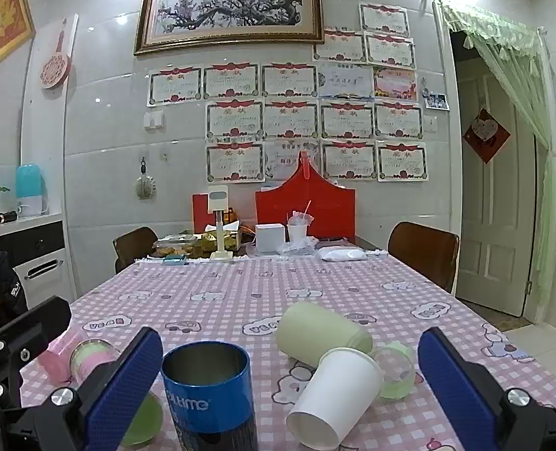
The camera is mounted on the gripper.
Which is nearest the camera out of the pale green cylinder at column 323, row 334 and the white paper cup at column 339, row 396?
the white paper cup
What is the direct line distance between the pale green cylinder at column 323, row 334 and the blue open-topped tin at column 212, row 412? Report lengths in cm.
~20.0 centimeters
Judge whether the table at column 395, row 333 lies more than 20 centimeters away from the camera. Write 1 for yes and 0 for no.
1
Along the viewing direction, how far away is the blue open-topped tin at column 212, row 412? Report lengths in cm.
~18.2 centimeters
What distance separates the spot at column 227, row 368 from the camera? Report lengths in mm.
~237 millimeters
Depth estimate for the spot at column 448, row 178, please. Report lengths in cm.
~151.8 centimeters
